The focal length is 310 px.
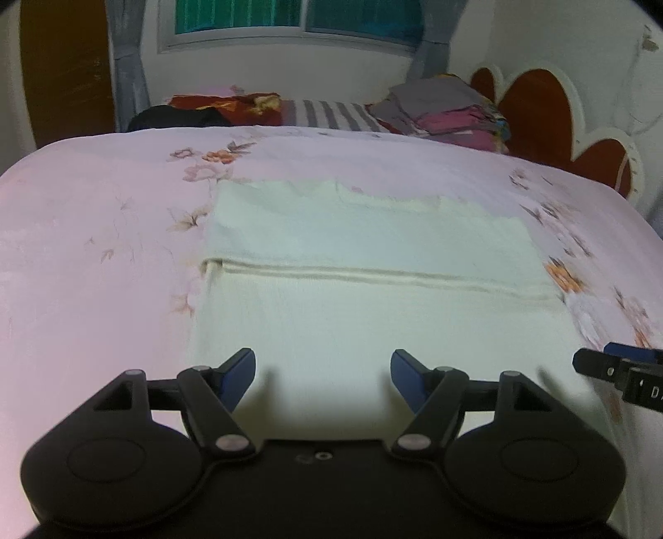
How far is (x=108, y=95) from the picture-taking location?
4.340ft

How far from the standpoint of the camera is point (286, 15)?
4.360 ft

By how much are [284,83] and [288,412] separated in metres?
1.936

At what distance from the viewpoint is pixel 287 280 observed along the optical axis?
0.263m

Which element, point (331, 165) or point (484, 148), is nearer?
point (331, 165)

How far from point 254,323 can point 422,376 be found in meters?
0.150

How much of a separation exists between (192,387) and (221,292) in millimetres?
165

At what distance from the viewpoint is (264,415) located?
18.1 cm

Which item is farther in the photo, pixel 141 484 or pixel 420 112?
pixel 420 112

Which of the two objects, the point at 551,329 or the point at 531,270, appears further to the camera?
the point at 531,270

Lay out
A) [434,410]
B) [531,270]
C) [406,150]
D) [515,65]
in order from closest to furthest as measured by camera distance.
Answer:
1. [434,410]
2. [531,270]
3. [406,150]
4. [515,65]

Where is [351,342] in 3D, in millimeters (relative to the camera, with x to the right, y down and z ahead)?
(20, 46, 226)

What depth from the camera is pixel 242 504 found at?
0.042 metres

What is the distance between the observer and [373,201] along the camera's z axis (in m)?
0.367

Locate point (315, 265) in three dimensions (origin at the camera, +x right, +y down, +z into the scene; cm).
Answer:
(-0.8, -1.3, 27.8)

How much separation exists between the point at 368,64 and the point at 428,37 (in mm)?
436

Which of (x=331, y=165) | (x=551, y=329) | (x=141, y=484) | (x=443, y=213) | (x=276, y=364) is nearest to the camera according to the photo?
(x=141, y=484)

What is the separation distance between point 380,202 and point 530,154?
140.4cm

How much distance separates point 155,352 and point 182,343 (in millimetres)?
22

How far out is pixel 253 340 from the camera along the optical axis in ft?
0.717

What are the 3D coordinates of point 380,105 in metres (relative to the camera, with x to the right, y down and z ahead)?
(0.333, -1.037, 1.604)

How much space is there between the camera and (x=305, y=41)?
144.9 cm

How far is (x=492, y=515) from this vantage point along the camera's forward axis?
1.39 inches
